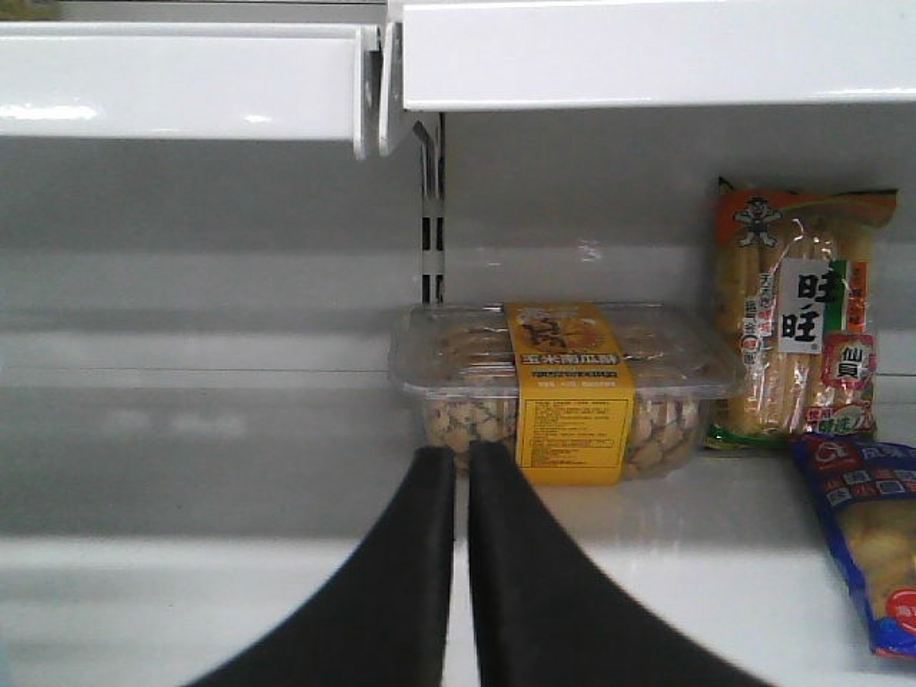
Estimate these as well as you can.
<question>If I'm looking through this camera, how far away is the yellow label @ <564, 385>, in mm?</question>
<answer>452 mm</answer>
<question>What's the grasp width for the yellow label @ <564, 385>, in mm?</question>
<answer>74 mm</answer>
